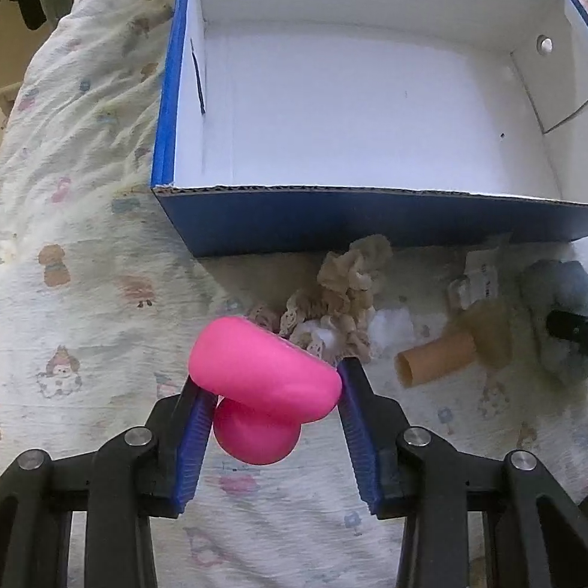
A grasp on the pink soft toy requires a jaw opening of about 36mm.
Between the pink soft toy and the tan tube, the lens is nearest to the pink soft toy.
Looking through the camera, the plush is about 206mm away.
